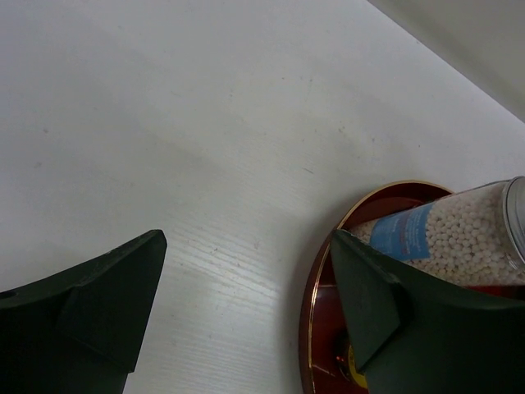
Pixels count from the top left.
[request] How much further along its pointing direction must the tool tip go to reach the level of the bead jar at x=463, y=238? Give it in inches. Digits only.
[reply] 0.7
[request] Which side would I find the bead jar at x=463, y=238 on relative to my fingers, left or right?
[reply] right
